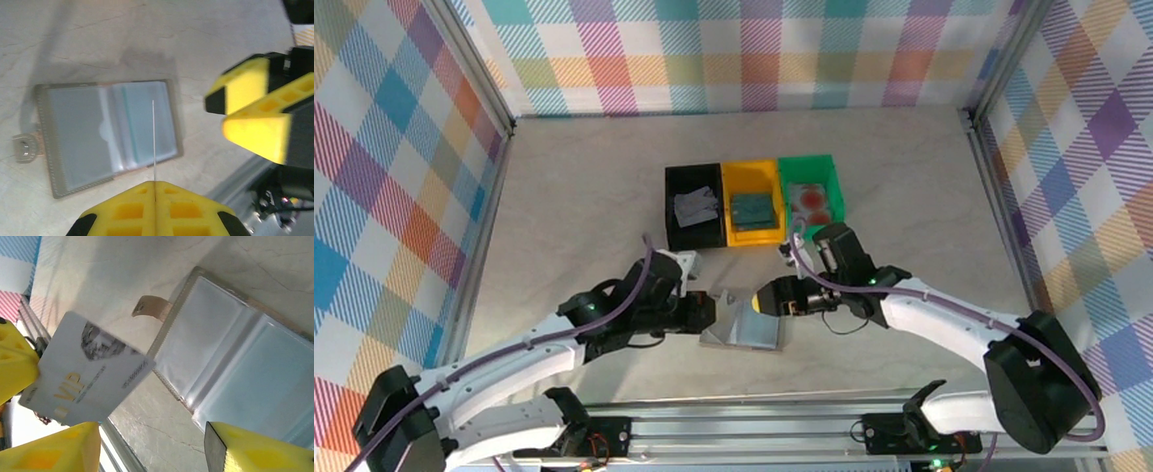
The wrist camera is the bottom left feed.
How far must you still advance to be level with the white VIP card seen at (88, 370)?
46 millimetres.
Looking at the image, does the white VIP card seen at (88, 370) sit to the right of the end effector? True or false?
False.
